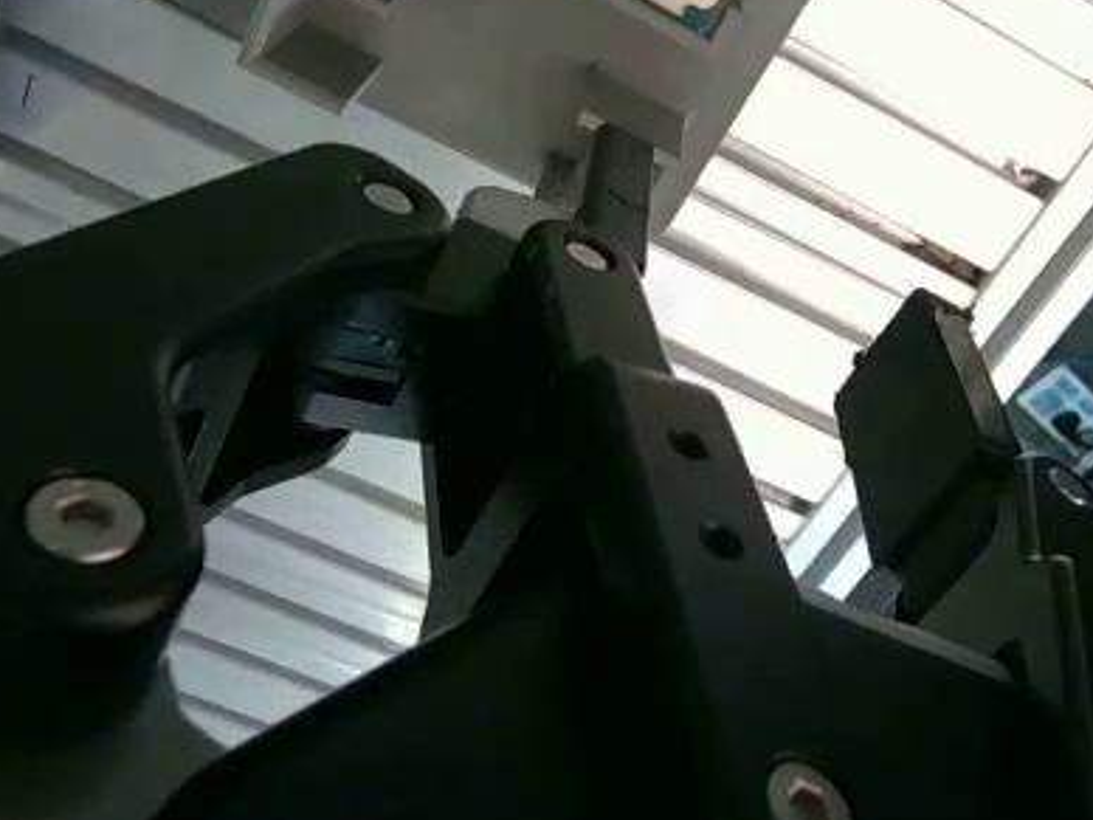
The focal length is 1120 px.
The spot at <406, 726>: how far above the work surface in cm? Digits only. 30.8
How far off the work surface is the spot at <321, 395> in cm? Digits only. 26.3
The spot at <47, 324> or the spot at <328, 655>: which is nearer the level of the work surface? spot at <328, 655>
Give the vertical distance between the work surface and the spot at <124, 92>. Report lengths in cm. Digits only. 0.0
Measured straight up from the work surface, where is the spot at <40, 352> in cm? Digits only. 29.2
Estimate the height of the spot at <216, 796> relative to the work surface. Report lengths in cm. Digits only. 31.6
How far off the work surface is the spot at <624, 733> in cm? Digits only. 30.5
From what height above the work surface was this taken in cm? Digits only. 35.2
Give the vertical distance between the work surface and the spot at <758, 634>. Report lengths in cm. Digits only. 30.0
